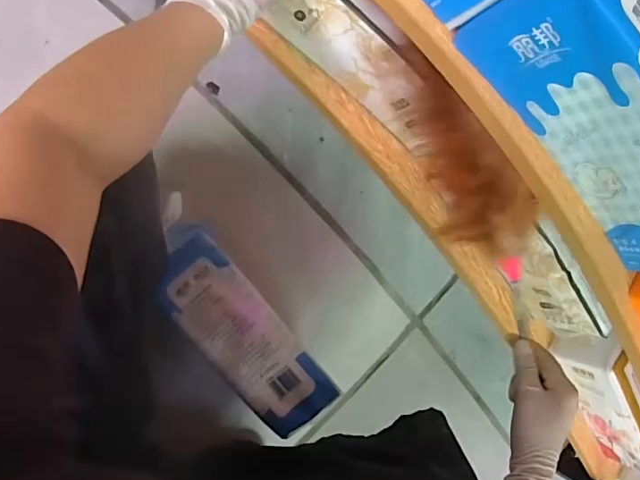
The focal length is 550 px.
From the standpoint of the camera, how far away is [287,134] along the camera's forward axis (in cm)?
74.6

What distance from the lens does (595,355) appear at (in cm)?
65.2

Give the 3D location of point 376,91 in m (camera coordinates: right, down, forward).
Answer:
(0.067, -0.162, 0.592)

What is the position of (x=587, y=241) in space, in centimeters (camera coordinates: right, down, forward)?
(23.8, -0.6, 44.4)

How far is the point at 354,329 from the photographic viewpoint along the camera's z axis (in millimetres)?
780

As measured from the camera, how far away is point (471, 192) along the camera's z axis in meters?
0.467

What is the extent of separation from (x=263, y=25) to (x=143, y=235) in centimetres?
32.7

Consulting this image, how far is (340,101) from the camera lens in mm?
639

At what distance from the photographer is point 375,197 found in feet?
2.594

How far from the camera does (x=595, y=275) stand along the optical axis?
1.489 feet

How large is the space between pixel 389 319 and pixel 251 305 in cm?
27.9

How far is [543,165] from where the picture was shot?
16.76 inches

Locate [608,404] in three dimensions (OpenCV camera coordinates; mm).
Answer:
(425, 209, 681)

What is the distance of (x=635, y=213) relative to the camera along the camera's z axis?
15.06 inches

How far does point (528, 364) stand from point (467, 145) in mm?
202
